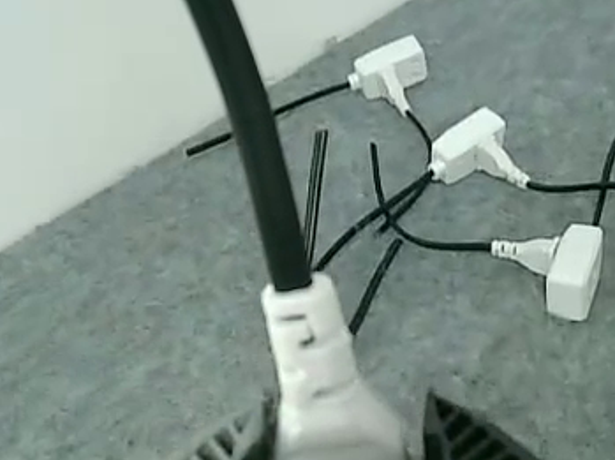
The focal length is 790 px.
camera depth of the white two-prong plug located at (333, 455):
0.12 m
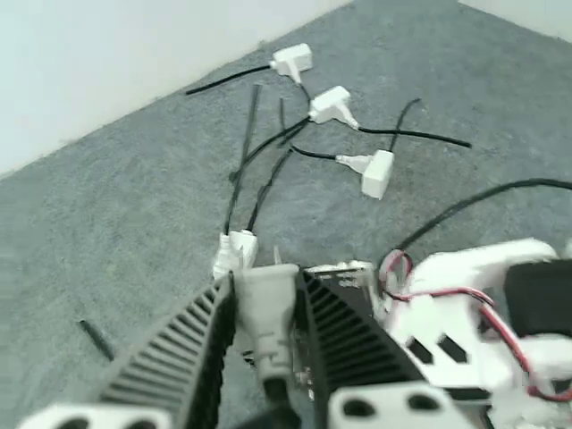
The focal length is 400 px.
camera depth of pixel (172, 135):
0.51 m
